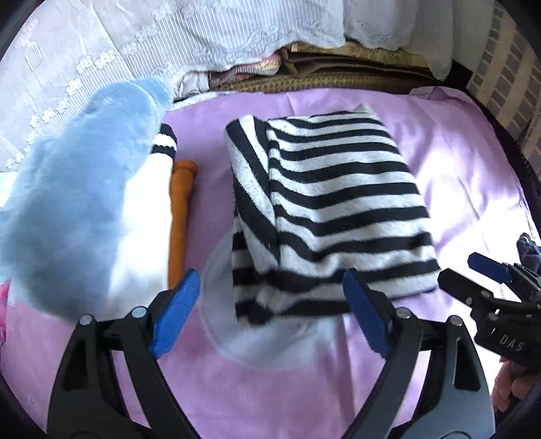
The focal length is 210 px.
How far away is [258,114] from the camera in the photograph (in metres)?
0.288

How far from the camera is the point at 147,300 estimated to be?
0.120m

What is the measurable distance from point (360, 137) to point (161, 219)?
0.740 ft

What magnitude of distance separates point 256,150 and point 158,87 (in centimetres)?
12.9

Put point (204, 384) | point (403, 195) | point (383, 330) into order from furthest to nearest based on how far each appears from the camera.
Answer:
1. point (403, 195)
2. point (204, 384)
3. point (383, 330)

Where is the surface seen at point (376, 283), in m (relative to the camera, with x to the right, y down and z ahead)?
(0.085, 0.052, 0.146)

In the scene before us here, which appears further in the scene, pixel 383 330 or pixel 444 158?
pixel 444 158

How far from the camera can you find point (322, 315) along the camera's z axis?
0.456 ft

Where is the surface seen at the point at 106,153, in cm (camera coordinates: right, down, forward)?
(-10.6, -4.2, 9.7)

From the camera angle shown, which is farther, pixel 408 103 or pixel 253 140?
pixel 408 103

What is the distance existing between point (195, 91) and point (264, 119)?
8.26 inches

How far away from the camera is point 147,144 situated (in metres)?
0.146

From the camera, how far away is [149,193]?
0.501ft

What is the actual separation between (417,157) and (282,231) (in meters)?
0.240

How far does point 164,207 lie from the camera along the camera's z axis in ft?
0.523

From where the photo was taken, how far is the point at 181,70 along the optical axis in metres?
0.315

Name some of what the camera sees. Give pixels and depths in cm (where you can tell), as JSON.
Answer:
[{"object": "lilac sheet", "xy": [466, 176]}, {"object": "black-and-white striped sweater", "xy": [331, 209], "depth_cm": 17.9}, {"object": "striped cuff", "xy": [166, 142], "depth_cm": 19.8}, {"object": "fluffy light-blue garment", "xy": [78, 202]}, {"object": "orange roll", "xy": [180, 209]}]

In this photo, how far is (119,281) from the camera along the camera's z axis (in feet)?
0.343
